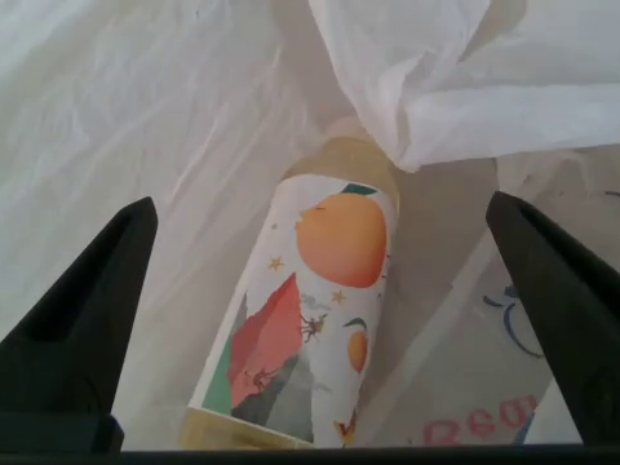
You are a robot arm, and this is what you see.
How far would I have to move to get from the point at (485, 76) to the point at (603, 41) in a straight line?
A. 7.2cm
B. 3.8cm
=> B
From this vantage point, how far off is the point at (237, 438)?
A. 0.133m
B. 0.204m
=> A
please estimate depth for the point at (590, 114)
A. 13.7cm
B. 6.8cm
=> A
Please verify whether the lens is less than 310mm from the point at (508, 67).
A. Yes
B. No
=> A
